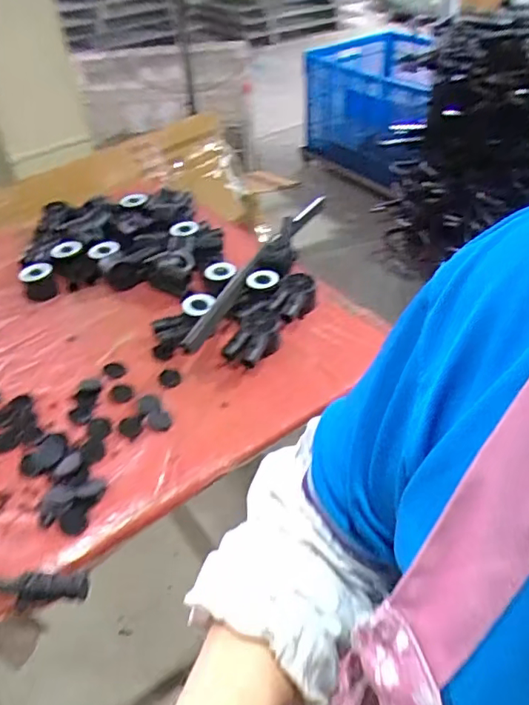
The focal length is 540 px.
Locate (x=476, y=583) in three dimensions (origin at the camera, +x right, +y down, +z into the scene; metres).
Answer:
(0.074, 0.081, 0.190)

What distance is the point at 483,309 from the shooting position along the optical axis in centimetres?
22.2

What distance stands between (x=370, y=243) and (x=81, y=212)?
1774 millimetres

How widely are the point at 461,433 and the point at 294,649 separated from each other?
0.17 metres

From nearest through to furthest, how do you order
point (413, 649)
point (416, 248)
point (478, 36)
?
point (413, 649), point (478, 36), point (416, 248)

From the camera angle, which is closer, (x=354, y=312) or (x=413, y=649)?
(x=413, y=649)

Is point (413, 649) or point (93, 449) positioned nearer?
point (413, 649)

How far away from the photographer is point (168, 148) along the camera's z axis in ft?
5.07

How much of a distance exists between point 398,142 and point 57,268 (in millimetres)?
1797

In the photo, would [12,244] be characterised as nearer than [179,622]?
Yes

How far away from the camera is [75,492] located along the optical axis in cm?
65.0

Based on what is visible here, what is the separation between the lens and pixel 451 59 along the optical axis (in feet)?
6.29

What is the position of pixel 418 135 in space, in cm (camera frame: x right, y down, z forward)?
(64.4, -90.6, 226.5)

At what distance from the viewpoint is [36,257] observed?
40.74 inches

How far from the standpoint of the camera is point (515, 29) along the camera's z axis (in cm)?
172.7

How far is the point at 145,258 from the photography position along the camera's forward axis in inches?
38.75

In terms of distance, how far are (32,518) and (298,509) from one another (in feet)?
1.39

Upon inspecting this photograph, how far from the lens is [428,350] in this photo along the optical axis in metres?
0.25

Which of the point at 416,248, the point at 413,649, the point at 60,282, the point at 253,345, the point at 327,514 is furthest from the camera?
the point at 416,248

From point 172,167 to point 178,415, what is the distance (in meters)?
0.89

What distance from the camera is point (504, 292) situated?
0.22 m

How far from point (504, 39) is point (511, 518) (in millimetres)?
1953

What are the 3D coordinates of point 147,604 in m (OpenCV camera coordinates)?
(-0.300, 0.649, 1.398)
